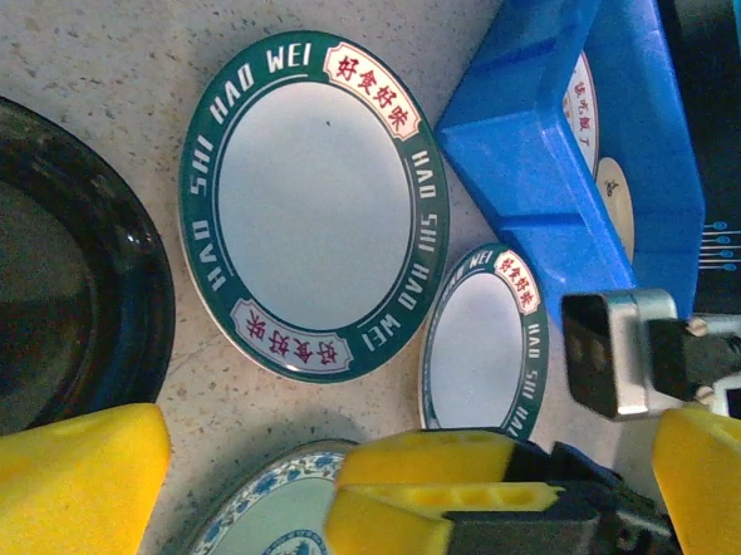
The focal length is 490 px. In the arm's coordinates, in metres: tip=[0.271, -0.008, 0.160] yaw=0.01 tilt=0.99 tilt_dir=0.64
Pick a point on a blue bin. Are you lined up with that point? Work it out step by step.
Blue bin: pixel (506, 140)
Spot straight below the gripper: (128, 354)
Offset right in the image ≈ 0.198 m
Offset up in the image ≈ 0.114 m
Image right, in the arm's axes = (cos(yaw), sin(yaw)) = (cos(0.01), sin(0.01)) = (1.000, 0.010)
Image up, in the arm's axes = (-sin(yaw), cos(yaw)) = (-0.010, 1.000)
Move = offset right · image right + offset up · image up = 0.198 · (1.000, 0.010) + 0.114 · (-0.010, 1.000) = (0.197, 0.116) m
New position = tip + move = (0.271, -0.008) + (0.197, 0.116) = (0.468, 0.108) m
Distance to move = √(0.197² + 0.116²) = 0.229 m
Lined up (within 0.02 m)? 0.229 ≥ 0.02, so no
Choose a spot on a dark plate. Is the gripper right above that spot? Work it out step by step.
Dark plate: pixel (88, 307)
Spot straight below the gripper: (128, 354)
Offset right in the image ≈ -0.010 m
Offset up in the image ≈ 0.018 m
Image right, in the arm's axes = (cos(yaw), sin(yaw)) = (cos(0.01), sin(0.01)) = (1.000, 0.010)
Image up, in the arm's axes = (-sin(yaw), cos(yaw)) = (-0.010, 1.000)
Move = offset right · image right + offset up · image up = -0.010 · (1.000, 0.010) + 0.018 · (-0.010, 1.000) = (-0.010, 0.018) m
New position = tip + move = (0.271, -0.008) + (-0.010, 0.018) = (0.261, 0.010) m
Distance to move = √((-0.010)² + 0.018²) = 0.021 m
Lined up (within 0.02 m)? 0.021 ≥ 0.02, so no
